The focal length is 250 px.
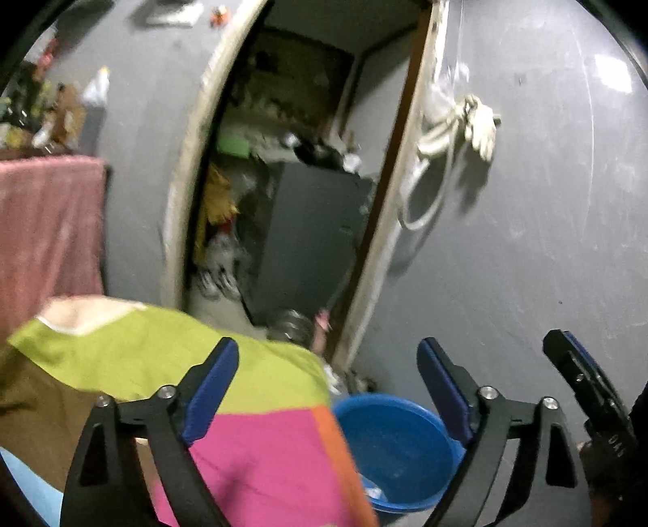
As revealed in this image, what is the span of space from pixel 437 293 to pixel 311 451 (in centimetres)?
72.1

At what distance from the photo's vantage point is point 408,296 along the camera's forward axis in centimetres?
92.1

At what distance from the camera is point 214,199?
1.448 m

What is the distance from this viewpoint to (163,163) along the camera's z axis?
52.5cm

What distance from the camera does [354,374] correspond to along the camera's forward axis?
3.533 ft

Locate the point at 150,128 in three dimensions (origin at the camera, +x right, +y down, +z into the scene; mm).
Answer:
(-478, -395, 464)

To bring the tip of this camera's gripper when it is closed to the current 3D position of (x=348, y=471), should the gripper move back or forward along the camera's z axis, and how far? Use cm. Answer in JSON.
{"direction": "forward", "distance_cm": 6.8}

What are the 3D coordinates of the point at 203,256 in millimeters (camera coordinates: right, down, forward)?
(-812, -112, 1525)

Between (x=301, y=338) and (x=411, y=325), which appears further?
(x=301, y=338)

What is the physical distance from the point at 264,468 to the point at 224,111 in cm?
195.8

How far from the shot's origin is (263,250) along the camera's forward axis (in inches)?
43.88

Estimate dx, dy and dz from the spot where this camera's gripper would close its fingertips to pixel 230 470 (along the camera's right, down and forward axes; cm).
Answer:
(-8.8, 14.8, 3.3)

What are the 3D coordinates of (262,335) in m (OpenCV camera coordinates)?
(-0.322, 0.316, 1.218)

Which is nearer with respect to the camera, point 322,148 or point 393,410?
point 393,410

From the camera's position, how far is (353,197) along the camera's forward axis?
1.199 meters

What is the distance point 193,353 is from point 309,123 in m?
1.977

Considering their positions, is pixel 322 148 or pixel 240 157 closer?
pixel 322 148

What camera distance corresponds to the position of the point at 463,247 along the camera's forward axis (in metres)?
0.715

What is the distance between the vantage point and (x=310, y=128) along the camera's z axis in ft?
5.835

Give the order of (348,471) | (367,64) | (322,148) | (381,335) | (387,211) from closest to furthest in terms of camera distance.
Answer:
(348,471) → (387,211) → (381,335) → (322,148) → (367,64)

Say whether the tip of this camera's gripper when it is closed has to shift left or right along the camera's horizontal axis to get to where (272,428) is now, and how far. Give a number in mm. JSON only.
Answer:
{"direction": "left", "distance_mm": 57}

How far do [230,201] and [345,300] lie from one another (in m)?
1.065

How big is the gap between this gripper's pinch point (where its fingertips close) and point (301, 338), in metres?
1.020

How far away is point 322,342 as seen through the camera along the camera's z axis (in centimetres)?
117.1

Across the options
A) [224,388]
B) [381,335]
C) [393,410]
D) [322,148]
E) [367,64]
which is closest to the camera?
[224,388]

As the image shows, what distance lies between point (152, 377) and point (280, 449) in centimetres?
17.7

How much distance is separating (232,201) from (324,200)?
2.591ft
